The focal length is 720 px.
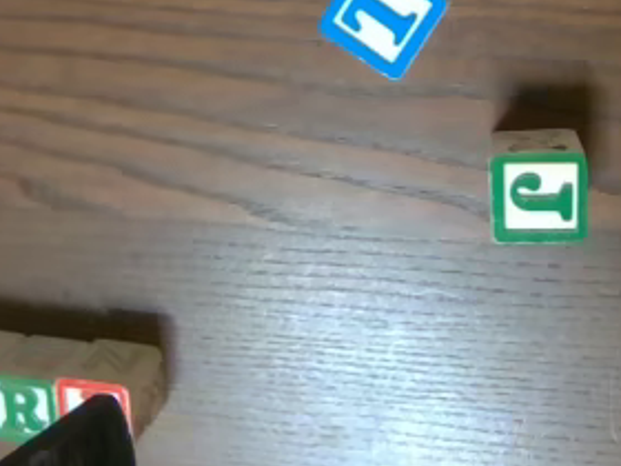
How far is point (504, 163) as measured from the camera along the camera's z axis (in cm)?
21.9

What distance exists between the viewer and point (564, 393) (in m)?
0.276

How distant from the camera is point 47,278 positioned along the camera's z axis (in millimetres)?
315

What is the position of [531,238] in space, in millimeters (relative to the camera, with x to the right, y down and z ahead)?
(71, 2, 226)

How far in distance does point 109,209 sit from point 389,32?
0.141 meters

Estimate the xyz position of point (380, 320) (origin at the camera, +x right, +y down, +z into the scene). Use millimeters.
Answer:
(28, 34, 284)

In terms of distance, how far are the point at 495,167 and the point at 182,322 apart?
0.150 meters

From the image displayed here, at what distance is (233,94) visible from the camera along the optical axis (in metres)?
0.265

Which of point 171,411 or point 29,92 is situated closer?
point 29,92

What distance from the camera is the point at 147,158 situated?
0.283 metres

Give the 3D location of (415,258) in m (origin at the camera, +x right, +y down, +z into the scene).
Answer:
(0.040, 0.009, 0.271)

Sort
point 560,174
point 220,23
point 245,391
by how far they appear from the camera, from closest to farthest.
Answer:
point 560,174 < point 220,23 < point 245,391

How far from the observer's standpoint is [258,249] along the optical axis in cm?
28.6

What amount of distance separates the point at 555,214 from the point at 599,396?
0.093 metres

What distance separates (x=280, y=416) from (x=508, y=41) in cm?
17.9

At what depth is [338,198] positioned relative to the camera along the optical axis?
27.0cm

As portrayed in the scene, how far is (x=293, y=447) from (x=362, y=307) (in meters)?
0.074

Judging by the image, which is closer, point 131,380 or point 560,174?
point 560,174

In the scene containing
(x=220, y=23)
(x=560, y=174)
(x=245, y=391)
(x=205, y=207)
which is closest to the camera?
(x=560, y=174)

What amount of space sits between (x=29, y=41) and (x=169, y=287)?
0.355ft

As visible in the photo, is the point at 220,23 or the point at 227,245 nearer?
the point at 220,23

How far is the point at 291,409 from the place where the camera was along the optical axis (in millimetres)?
309

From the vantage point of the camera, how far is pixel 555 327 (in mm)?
267
